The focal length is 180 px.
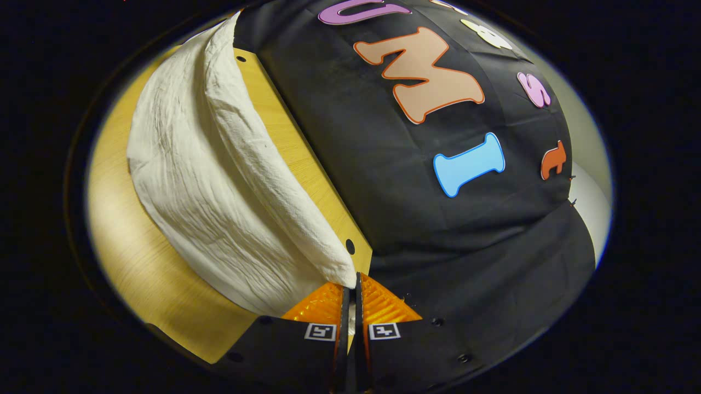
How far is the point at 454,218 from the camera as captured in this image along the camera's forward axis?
0.566 meters

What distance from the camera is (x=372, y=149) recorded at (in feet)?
1.593

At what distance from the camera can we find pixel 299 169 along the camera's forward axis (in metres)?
0.463

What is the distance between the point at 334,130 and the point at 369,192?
0.822 feet

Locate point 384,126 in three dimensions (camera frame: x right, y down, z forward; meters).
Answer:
(0.091, -0.235, 0.438)

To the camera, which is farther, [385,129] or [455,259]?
[455,259]

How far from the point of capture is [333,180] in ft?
1.951

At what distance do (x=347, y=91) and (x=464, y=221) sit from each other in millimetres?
648

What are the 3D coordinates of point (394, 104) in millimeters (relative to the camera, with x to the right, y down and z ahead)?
(115, -295, 395)

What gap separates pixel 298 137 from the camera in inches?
19.99

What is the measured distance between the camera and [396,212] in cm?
58.5

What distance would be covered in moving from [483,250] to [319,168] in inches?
32.98

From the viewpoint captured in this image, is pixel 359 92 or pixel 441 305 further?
pixel 441 305

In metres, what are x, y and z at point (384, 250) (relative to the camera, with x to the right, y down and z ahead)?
(0.143, 0.244, 0.725)

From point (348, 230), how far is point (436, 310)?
558 mm

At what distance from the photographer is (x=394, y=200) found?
1.833 feet

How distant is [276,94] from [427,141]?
0.526 meters

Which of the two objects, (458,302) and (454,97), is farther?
(458,302)

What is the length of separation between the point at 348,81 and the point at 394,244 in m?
0.681

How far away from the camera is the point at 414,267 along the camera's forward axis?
72.4 centimetres

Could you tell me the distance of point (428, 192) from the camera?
525 millimetres
